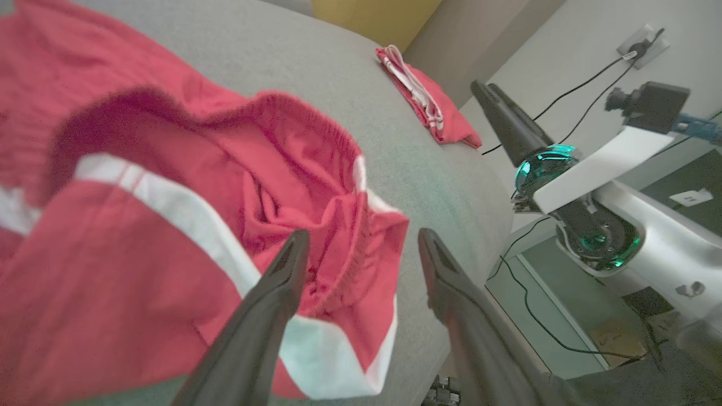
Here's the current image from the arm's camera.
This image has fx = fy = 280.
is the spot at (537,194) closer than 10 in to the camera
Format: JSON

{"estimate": true}

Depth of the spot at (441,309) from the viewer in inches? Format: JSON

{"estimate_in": 3.3}

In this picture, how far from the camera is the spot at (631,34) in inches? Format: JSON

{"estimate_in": 28.8}

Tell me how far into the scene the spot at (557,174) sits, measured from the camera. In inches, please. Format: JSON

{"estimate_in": 7.9}

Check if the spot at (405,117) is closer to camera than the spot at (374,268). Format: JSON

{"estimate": false}

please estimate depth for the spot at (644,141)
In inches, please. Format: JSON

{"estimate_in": 6.5}

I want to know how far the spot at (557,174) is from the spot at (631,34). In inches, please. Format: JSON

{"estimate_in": 37.5}

